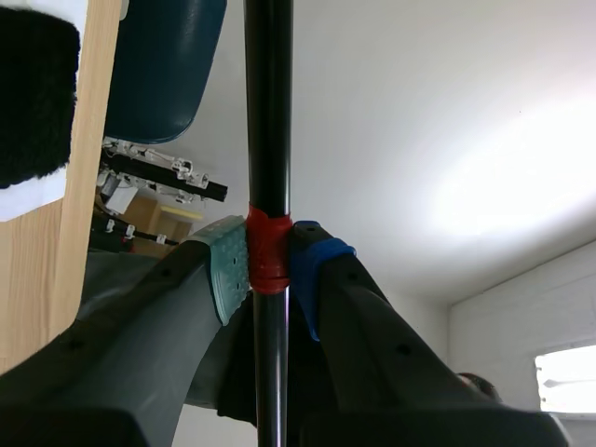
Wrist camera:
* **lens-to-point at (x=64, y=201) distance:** 43.7 cm
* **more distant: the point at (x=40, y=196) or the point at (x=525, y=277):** the point at (x=525, y=277)
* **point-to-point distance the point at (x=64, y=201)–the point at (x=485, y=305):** 259.6 cm
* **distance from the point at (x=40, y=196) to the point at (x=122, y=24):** 39.1 cm
